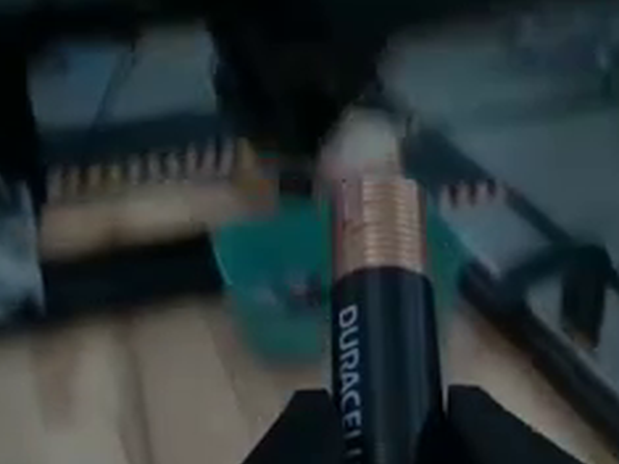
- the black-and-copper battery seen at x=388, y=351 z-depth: 10.2 cm.
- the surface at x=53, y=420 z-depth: 49.1 cm.
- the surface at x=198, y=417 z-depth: 49.2 cm.
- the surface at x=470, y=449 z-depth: 8.7 cm.
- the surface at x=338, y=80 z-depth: 20.8 cm.
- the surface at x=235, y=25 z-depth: 20.4 cm.
